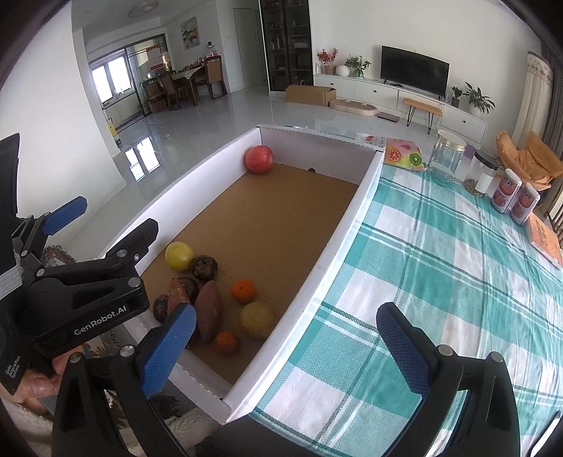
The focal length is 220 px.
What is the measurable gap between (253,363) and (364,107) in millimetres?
2845

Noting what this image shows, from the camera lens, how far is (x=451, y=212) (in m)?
0.391

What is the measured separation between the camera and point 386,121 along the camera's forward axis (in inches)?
78.63

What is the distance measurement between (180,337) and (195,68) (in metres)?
4.251

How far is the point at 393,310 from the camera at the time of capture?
96 mm

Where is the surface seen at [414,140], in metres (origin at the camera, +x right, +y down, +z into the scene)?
(1.293, -1.012, 1.706)

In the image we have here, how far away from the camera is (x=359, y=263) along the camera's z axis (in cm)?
33.3

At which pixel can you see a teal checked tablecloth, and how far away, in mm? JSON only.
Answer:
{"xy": [440, 281], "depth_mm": 294}

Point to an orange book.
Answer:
(545, 239)

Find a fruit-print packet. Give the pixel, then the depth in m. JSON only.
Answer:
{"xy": [405, 155], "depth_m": 0.480}

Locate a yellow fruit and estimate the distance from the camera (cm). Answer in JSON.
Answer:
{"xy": [179, 256], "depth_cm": 31.6}

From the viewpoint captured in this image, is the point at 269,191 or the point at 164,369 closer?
the point at 164,369

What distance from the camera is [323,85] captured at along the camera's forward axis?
7.792ft

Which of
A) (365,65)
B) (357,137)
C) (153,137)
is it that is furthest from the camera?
(153,137)

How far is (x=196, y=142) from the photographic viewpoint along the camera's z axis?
6.668 ft

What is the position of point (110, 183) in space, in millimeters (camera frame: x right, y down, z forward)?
(-1571, -523, 1424)

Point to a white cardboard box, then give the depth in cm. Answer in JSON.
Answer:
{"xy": [352, 225], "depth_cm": 25.7}

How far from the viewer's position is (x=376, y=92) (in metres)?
2.052

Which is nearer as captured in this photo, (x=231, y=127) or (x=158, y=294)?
(x=158, y=294)

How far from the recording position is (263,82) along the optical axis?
12.500 ft

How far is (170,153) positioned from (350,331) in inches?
94.66

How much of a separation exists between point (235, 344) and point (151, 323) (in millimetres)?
136

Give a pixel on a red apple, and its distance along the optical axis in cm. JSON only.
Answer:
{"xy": [259, 159], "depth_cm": 45.9}
